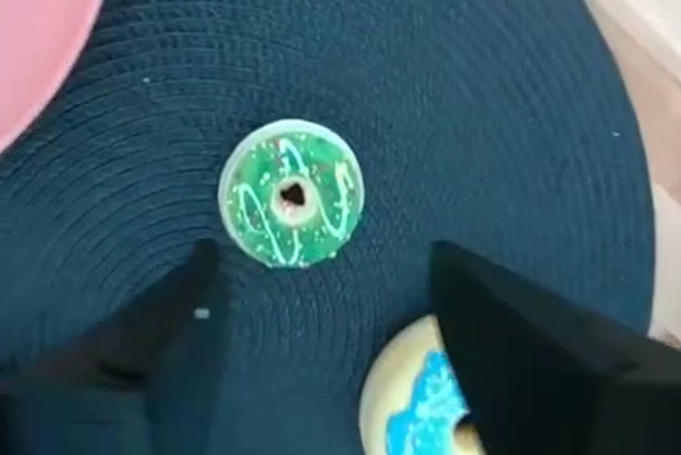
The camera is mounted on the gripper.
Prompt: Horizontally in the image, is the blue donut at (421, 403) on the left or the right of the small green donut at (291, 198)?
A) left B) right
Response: B

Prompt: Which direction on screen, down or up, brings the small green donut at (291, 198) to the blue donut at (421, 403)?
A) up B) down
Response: B

